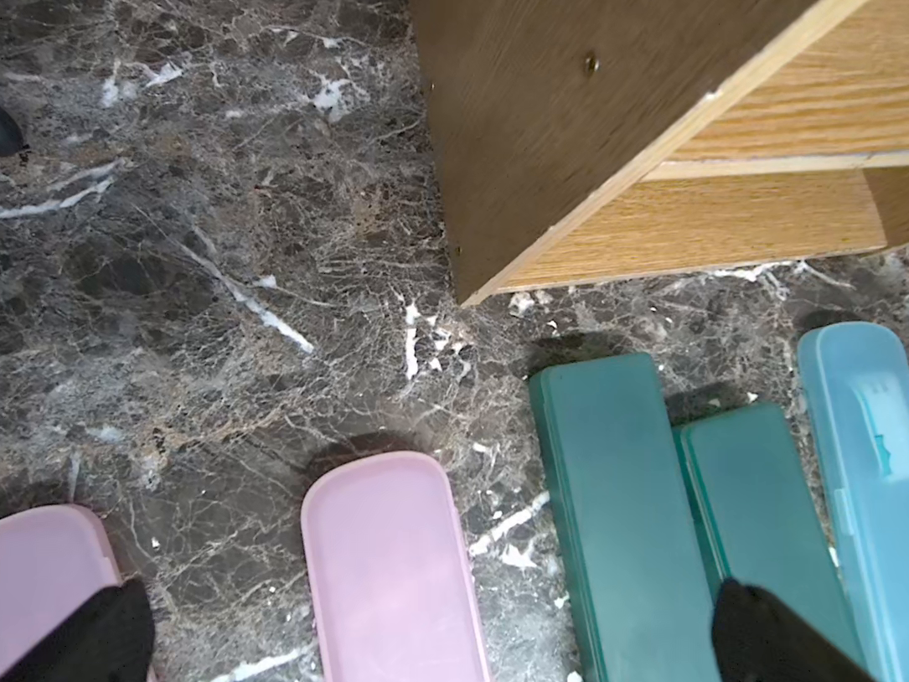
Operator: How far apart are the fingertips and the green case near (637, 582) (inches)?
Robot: Distance is 9.0 inches.
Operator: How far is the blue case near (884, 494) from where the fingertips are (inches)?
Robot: Something like 14.5 inches.
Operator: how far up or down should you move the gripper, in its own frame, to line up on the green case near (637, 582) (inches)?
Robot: You'd move 6.3 inches down.
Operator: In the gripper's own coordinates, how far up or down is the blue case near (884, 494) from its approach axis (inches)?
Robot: Move the gripper 6.6 inches down.
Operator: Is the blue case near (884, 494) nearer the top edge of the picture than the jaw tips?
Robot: Yes.
